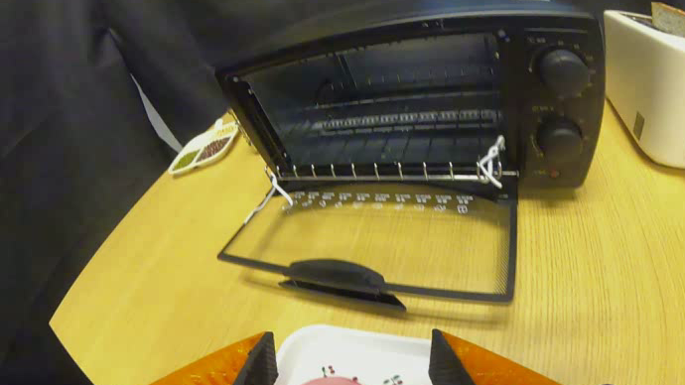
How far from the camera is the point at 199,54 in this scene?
78.1 centimetres

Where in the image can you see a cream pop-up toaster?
(671, 92)

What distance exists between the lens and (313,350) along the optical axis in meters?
0.224

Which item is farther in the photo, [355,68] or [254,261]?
[355,68]

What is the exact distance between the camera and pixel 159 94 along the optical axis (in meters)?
0.913

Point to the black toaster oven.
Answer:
[429, 92]

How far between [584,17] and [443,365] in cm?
24.8

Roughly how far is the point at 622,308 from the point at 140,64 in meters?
1.241

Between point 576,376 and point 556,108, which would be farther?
point 556,108

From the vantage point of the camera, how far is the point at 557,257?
8.44 inches

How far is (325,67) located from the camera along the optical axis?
0.426 metres

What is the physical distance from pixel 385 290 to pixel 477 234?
10.5 cm

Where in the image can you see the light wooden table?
[636, 280]

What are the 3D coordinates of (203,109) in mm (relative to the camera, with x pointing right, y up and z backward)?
(-436, 302, -926)

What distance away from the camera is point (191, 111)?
0.942 meters

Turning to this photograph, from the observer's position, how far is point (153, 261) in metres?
0.403

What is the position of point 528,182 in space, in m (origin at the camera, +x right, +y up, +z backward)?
(0.168, 0.013, -0.261)

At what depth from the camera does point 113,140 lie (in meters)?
0.798

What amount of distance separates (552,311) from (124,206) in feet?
3.397

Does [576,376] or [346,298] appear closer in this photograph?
[576,376]
